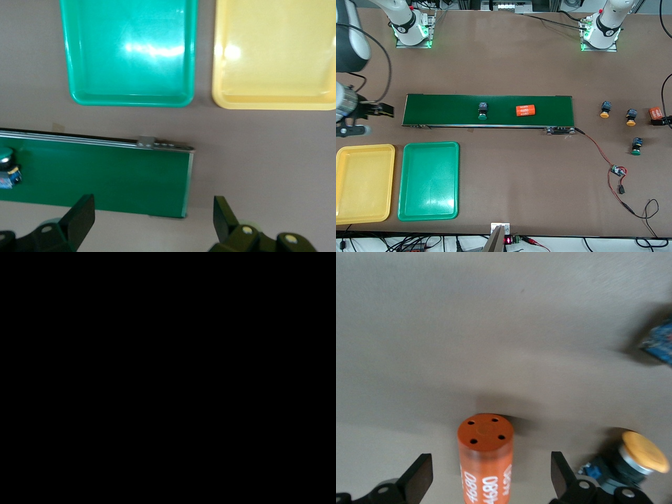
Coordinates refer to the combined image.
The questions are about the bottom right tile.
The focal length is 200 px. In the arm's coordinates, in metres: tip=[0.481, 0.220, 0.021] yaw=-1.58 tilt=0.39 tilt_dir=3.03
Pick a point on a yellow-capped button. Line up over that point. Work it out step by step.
Yellow-capped button: at (637, 453)
Spot straight below the gripper: (492, 457)
Offset right in the picture ~ 0.117 m
Offset up in the picture ~ 0.000 m
Picture right, in the arm's axes = (cos(yaw), sin(yaw)) = (cos(-1.58), sin(-1.58)) = (-0.009, -1.000)
Picture up, in the arm's axes = (-sin(yaw), cos(yaw)) = (1.000, -0.009)
Move = offset right * picture right + offset up * picture up = 0.117 * (-0.009, -1.000) + 0.000 * (1.000, -0.009) = (-0.001, -0.117) m
New position = tip + move = (0.481, 0.220) + (-0.001, -0.117) = (0.480, 0.103) m
Length of the move = sqrt((-0.001)**2 + (-0.117)**2) = 0.117 m
Lined up before the move (within 0.02 m)? 0.117 >= 0.02, so no
